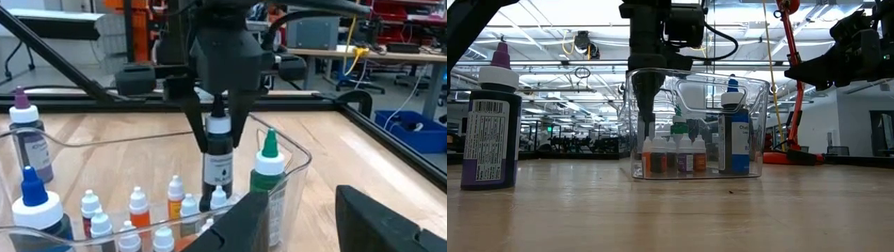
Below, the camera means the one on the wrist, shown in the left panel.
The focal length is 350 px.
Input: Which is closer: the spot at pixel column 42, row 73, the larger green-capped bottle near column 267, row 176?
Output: It looks like the larger green-capped bottle near column 267, row 176 is nearer.
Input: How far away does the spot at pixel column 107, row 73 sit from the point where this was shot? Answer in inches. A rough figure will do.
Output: 118 in from the camera.
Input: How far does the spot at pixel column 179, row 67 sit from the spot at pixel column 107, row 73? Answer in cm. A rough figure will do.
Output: That's roughly 284 cm.
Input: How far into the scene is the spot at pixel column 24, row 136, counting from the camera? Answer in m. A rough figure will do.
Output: The spot at pixel column 24, row 136 sits about 0.43 m away.
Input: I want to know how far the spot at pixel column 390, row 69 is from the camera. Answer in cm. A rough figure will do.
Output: It's roughly 396 cm from the lens.
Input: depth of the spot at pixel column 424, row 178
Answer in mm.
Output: It's about 476 mm away.
